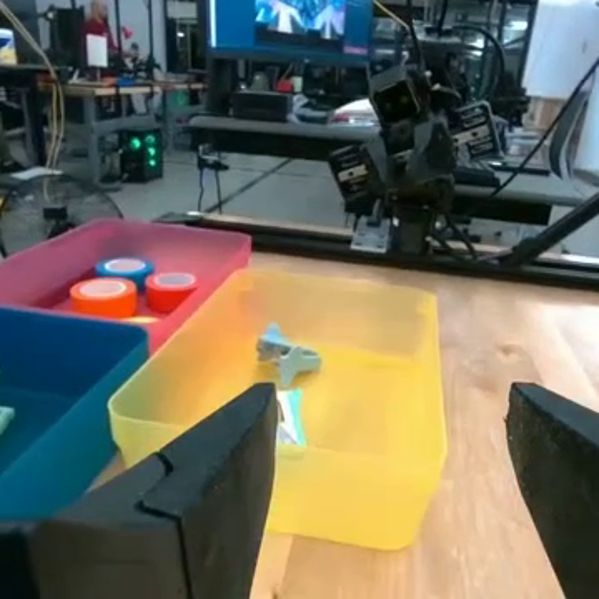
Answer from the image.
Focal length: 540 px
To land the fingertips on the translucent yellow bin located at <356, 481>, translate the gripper 0.0 inches to the left, 4.8 inches down and 5.1 inches forward.
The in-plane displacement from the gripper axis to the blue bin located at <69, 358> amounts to 8.1 inches to the left and 4.5 inches down.
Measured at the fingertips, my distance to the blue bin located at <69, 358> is 13.6 inches.
